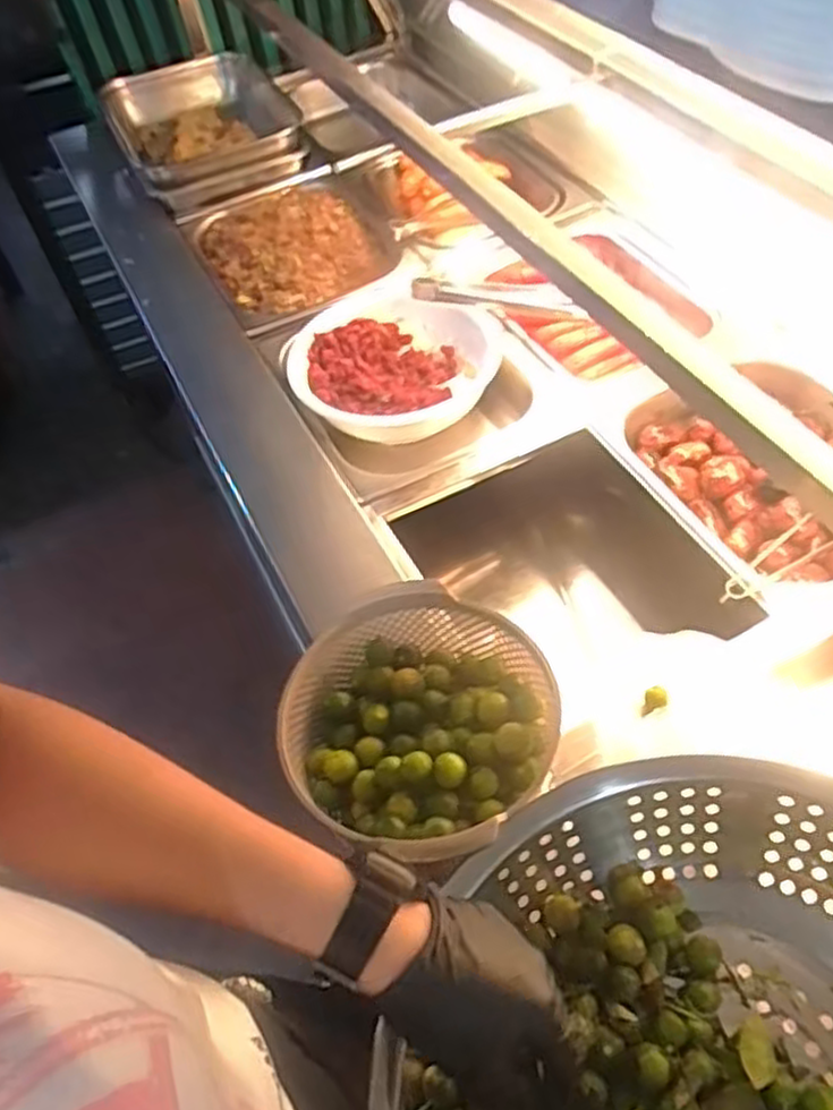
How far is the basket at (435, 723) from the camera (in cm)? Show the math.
Opposite edges: (417, 582), (419, 866)
Physical size ≈ 20.6 cm
Apparent size = √((419 − 417)² + (866 − 582)²) = 284 px
Focal length ≈ 830 px
Depth = focal length × physical size ÷ apparent size = 830 × 20.6 ÷ 284 = 60.2 cm
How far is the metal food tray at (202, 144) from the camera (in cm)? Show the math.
Opposite edges: (127, 161), (291, 98)
Physical size ≈ 29.1 cm
Apparent size = √((291 − 127)² + (161 − 98)²) = 176 px
Depth = focal length × physical size ÷ apparent size = 830 × 29.1 ÷ 176 = 137.2 cm
